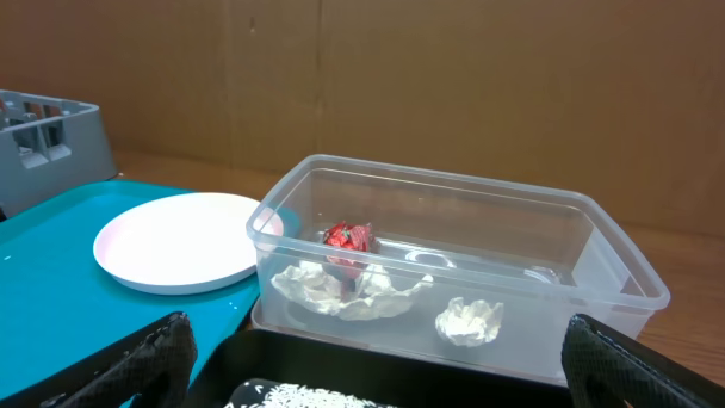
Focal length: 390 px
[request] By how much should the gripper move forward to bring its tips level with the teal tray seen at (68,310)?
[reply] About 7.2 inches
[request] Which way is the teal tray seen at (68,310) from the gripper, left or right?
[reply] Left
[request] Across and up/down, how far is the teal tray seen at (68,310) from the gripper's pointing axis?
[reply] Left 10.5 inches / down 6.2 inches
